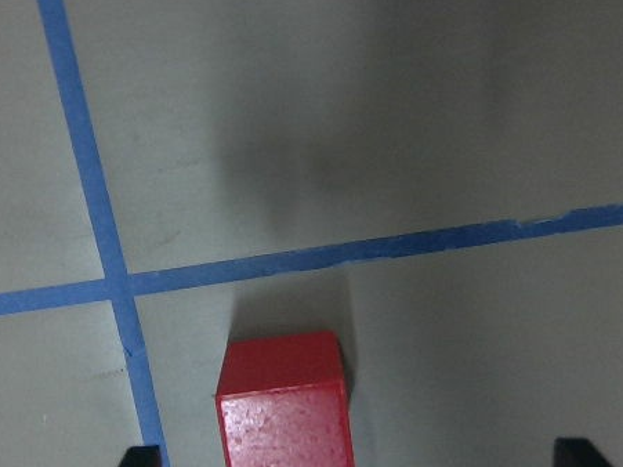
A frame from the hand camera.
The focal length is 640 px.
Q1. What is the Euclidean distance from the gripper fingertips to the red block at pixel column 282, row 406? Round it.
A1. The red block at pixel column 282, row 406 sits 7 cm from the gripper's fingertips.

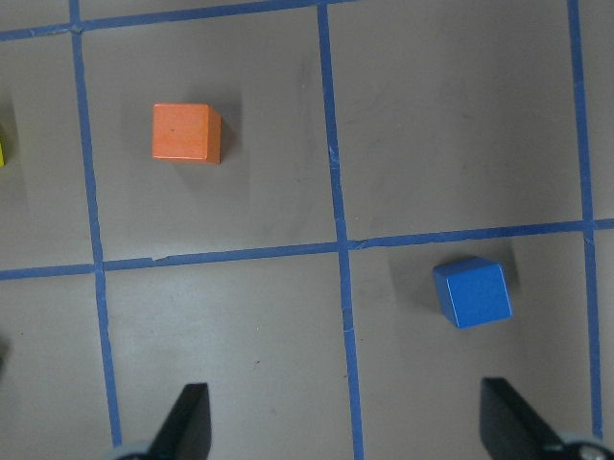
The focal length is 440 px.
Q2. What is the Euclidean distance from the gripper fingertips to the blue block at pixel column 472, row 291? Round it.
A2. The blue block at pixel column 472, row 291 sits 26 cm from the gripper's fingertips.

